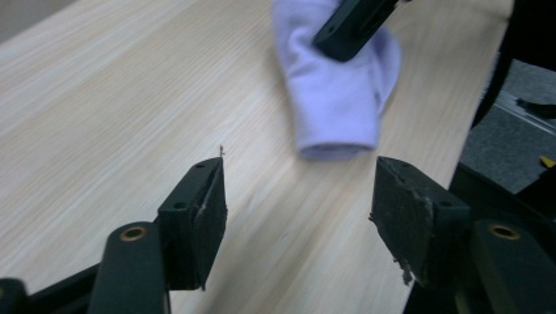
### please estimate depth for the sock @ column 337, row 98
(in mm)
140 mm

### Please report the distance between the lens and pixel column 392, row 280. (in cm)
12.6 cm

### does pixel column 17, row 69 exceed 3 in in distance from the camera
Yep

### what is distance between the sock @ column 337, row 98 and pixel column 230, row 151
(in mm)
59 mm

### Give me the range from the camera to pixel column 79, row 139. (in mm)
134 mm

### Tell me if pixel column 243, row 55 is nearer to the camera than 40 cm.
Yep

